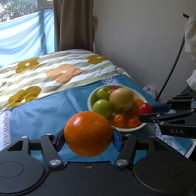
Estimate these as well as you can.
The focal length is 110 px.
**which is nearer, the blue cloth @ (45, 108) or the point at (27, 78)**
the blue cloth @ (45, 108)

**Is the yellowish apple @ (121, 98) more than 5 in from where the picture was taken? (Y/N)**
Y

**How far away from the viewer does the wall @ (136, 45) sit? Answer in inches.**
37.2 in

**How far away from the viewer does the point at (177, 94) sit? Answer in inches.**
29.4 in

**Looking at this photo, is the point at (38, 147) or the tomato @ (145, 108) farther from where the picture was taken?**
the tomato @ (145, 108)

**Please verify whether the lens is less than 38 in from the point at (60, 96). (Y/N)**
Y

